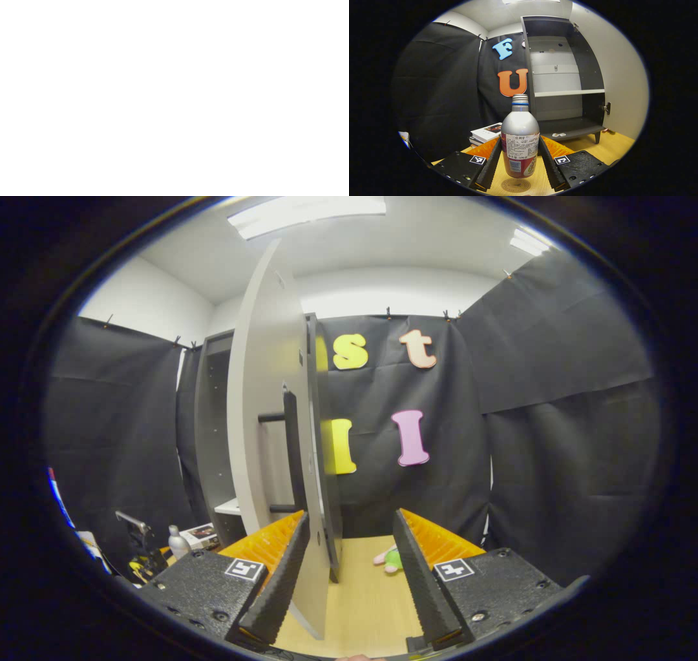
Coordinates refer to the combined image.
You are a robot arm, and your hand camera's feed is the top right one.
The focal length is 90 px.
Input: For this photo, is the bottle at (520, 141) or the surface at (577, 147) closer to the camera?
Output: the bottle at (520, 141)
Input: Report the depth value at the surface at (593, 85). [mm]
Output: 374 mm
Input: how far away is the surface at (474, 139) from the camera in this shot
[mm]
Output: 372 mm
